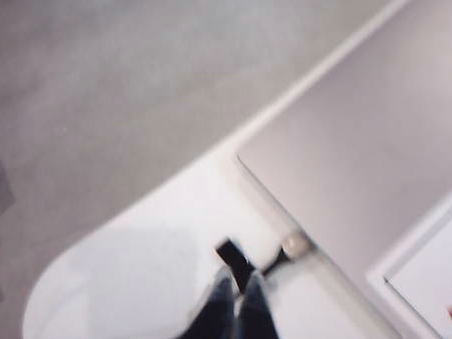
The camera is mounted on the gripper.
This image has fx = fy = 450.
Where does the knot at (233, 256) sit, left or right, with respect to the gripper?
Left

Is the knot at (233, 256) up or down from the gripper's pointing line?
Down

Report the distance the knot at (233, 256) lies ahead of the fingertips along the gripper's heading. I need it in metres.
0.157 metres

